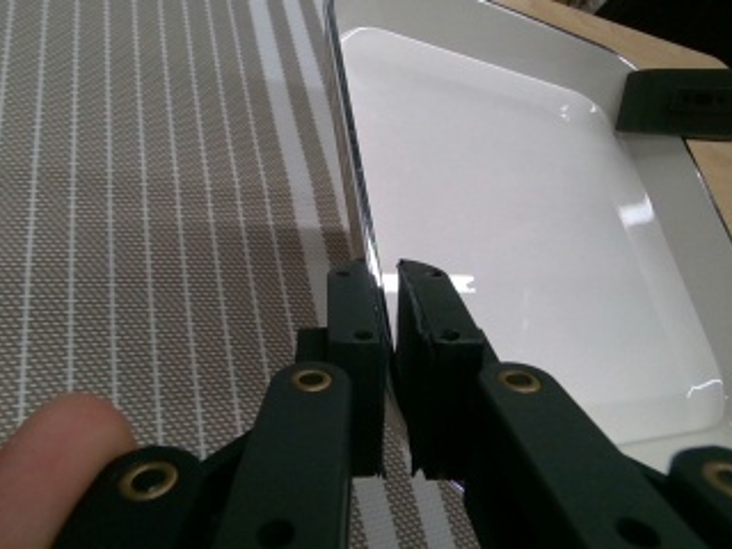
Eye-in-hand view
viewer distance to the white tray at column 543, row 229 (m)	0.16
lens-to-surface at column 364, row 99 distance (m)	0.15
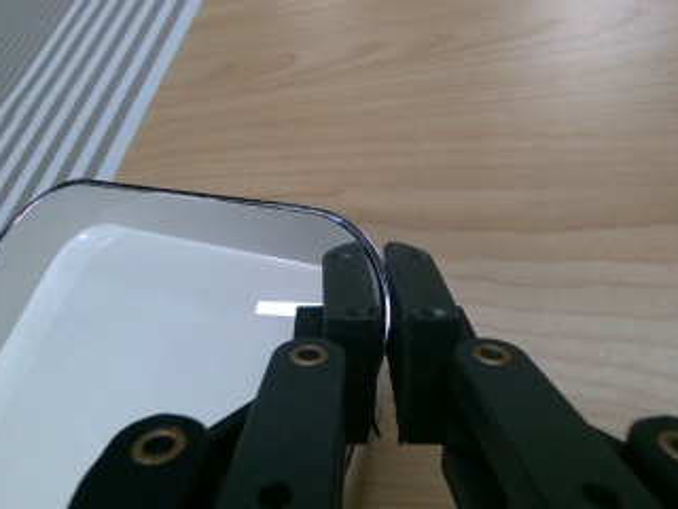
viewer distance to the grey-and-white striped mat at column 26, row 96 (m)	0.34
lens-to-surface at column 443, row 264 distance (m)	0.17
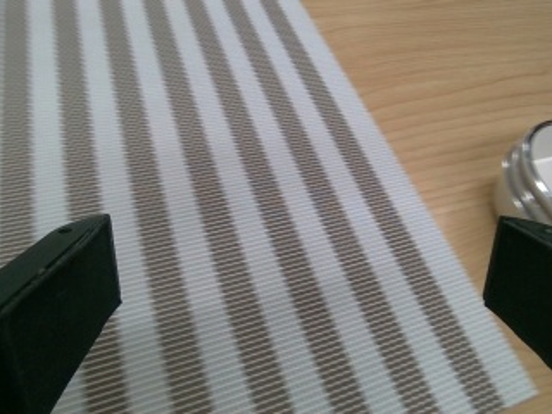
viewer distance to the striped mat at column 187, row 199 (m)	0.14
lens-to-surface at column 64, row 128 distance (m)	0.15
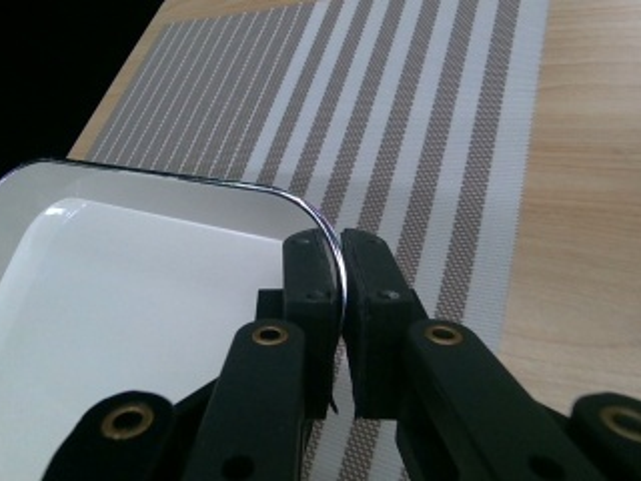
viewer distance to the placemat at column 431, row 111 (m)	0.24
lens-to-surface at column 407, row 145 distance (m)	0.23
